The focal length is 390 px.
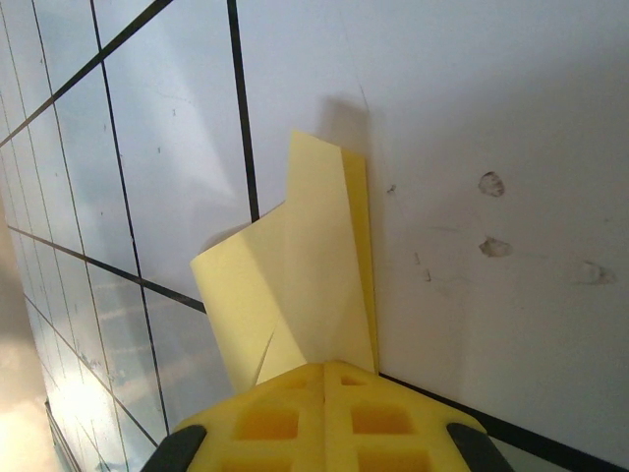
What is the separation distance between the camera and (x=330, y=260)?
84 millimetres

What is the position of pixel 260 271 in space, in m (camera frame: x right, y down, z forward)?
(-0.015, 0.009, 0.106)

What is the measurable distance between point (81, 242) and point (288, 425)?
238 millimetres

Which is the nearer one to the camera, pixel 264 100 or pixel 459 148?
pixel 459 148

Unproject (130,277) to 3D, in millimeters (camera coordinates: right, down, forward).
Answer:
(-92, 19, 192)

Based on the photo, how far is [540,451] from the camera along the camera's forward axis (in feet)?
0.201

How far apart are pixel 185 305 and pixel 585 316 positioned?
13.1cm

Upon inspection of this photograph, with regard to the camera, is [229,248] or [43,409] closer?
[229,248]

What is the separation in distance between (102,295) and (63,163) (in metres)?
0.089

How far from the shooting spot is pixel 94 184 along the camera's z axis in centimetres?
20.5

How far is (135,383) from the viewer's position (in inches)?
8.89

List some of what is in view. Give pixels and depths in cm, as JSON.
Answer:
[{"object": "white grid tiles", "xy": [511, 118], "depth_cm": 5.5}]

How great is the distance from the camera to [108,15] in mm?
150

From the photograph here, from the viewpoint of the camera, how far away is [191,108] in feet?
0.387

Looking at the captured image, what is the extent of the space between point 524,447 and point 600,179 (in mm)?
44

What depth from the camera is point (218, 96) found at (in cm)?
10.6

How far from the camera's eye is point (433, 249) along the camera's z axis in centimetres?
6.8

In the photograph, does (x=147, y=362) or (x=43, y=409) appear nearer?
(x=147, y=362)
